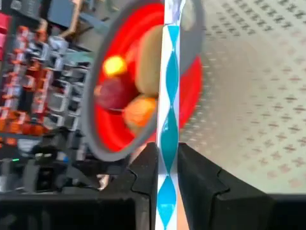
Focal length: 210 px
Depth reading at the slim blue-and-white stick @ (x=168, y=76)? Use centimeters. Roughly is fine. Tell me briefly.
Roughly 10 centimeters from the viewpoint.
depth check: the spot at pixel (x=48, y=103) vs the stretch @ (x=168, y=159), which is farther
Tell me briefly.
The spot at pixel (x=48, y=103).
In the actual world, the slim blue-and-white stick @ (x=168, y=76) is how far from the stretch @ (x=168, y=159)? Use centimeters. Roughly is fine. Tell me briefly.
About 4 centimeters.
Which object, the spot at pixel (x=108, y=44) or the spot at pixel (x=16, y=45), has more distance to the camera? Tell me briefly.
the spot at pixel (x=16, y=45)
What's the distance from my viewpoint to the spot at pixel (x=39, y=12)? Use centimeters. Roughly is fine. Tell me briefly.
Close to 187 centimeters.
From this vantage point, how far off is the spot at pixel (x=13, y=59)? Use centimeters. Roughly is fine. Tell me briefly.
I'd estimate 176 centimeters.
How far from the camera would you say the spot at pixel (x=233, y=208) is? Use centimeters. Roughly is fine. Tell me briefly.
About 5 centimeters.
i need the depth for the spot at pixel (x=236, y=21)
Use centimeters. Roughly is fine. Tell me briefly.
That's 22 centimeters.
